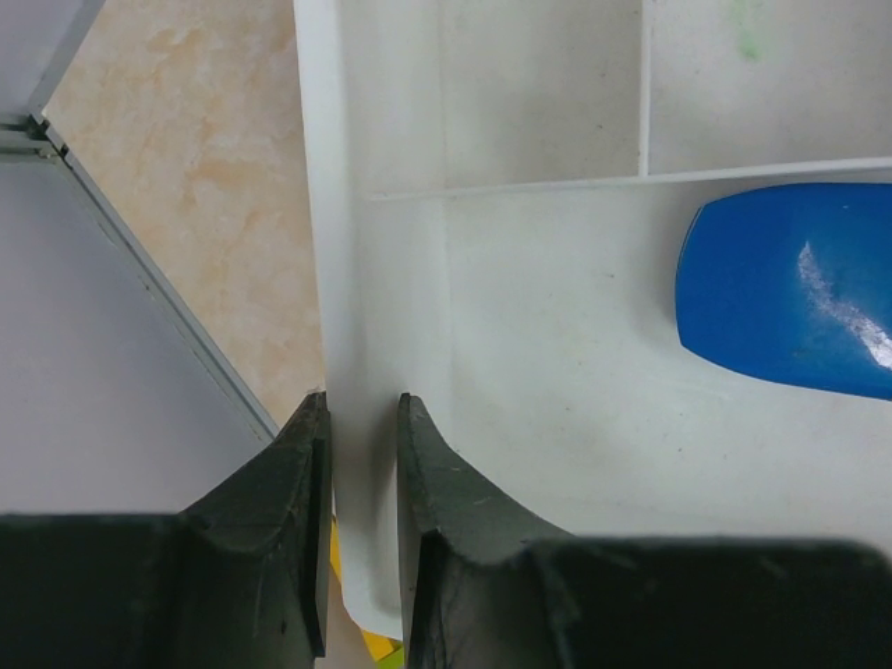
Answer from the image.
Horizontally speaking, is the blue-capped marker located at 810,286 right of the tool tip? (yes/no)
yes
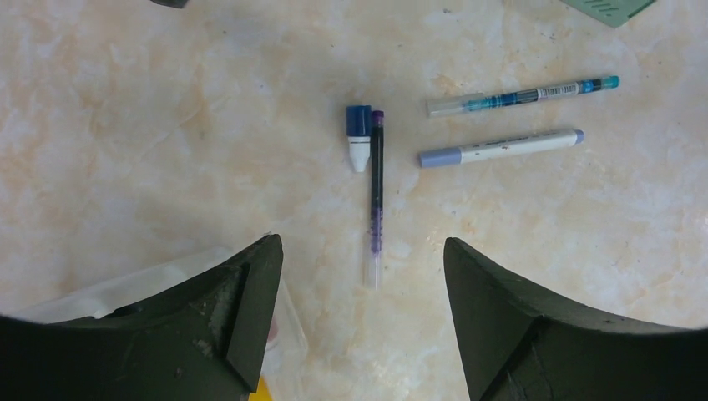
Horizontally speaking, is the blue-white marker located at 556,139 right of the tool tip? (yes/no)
yes
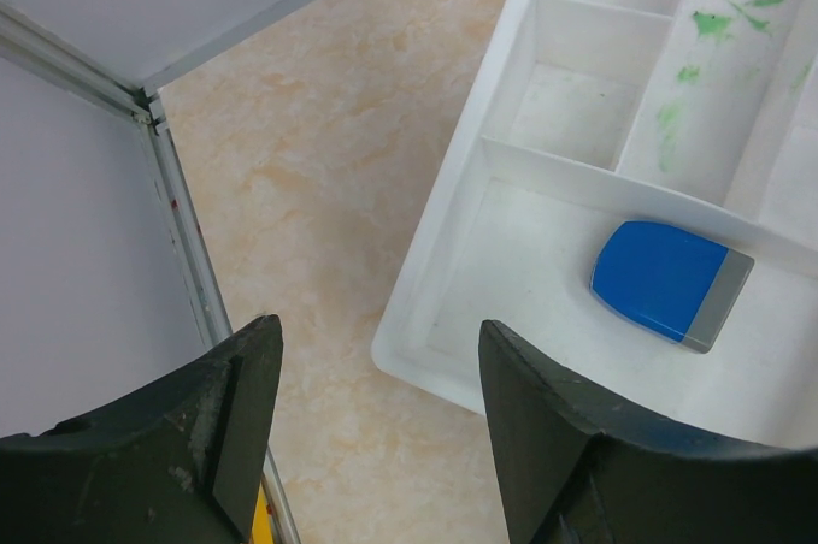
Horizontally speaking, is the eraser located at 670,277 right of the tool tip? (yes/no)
yes
